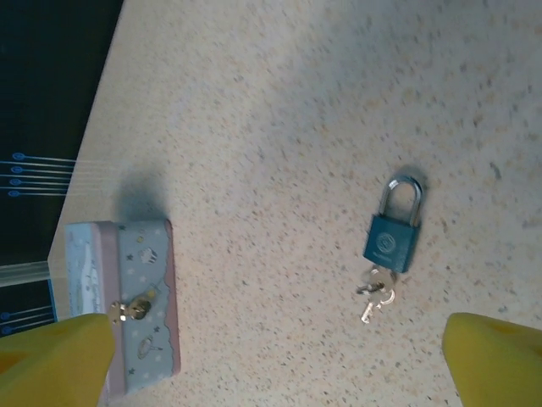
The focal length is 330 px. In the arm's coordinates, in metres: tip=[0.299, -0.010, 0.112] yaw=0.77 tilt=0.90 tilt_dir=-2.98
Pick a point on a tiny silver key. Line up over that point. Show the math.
Tiny silver key: pixel (381, 292)
Going straight down, the gripper lands at: (427, 274)
Gap right in the image ≈ -0.025 m
Gap up in the image ≈ -0.013 m
Image right, in the arm's axes = (cos(yaw), sin(yaw)) = (cos(0.77), sin(0.77)) = (0.718, 0.696)
Image up, in the arm's axes = (-sin(yaw), cos(yaw)) = (-0.696, 0.718)
Move = gap right × image right + gap up × image up = -0.025 × (0.718, 0.696) + (-0.013) × (-0.696, 0.718) = (-0.009, -0.027) m
Target = tip + move = (0.299, -0.010) + (-0.009, -0.027) = (0.290, -0.037) m
Length of the move = √((-0.009)² + (-0.027)²) = 0.028 m
Lined up already (within 0.02 m)? 0.028 ≥ 0.02, so no
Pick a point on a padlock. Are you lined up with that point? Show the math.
Padlock: pixel (392, 237)
Going straight down, the gripper lands at: (427, 274)
Gap right in the image ≈ -0.013 m
Gap up in the image ≈ 0.018 m
Image right, in the arm's axes = (cos(yaw), sin(yaw)) = (cos(0.77), sin(0.77)) = (0.718, 0.696)
Image up, in the arm's axes = (-sin(yaw), cos(yaw)) = (-0.696, 0.718)
Move = gap right × image right + gap up × image up = -0.013 × (0.718, 0.696) + 0.018 × (-0.696, 0.718) = (-0.022, 0.004) m
Target = tip + move = (0.299, -0.010) + (-0.022, 0.004) = (0.277, -0.006) m
Length of the move = √((-0.022)² + 0.004²) = 0.022 m
Lined up (within 0.02 m)? 0.022 ≥ 0.02, so no
